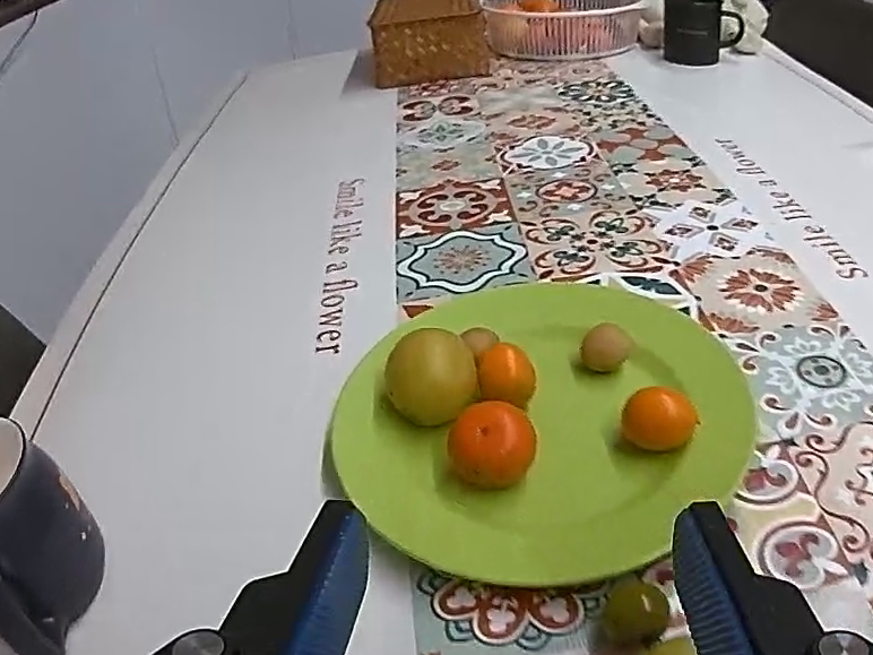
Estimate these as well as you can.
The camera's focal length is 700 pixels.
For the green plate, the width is 21.1 cm.
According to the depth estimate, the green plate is 31.6 cm from the camera.
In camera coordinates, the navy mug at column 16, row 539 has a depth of 23.5 cm.
